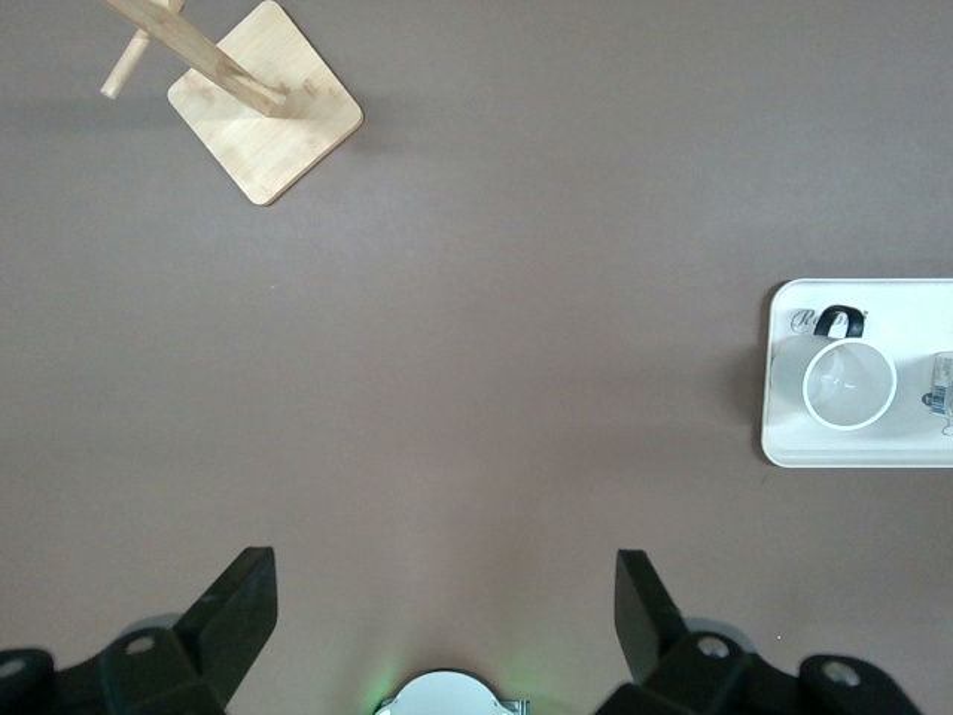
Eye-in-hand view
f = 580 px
Could you tell me the width of the cup? Tell me briefly.
Around 0.095 m, I'd say.
How far does the camera sit from the cup? Answer in a sentence.
I'd estimate 0.668 m.
Depth reading at the tray? Answer in a sentence.
It's about 0.656 m away.
Distance from the black handle located at (855, 319) to the cup located at (839, 379)? Answer in a sentence.
They're about 0.074 m apart.
